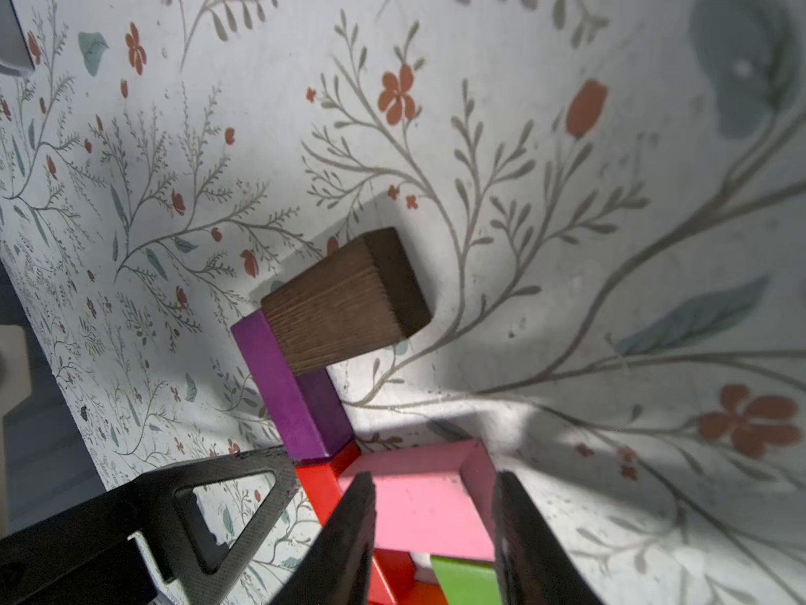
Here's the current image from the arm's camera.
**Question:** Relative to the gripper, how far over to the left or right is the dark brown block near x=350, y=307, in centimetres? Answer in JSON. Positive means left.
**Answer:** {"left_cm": 2.5}

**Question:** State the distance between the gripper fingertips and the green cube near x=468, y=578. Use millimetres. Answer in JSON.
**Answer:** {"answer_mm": 32}

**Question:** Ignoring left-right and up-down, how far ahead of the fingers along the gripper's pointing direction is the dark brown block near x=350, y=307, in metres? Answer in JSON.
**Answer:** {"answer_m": 0.020}

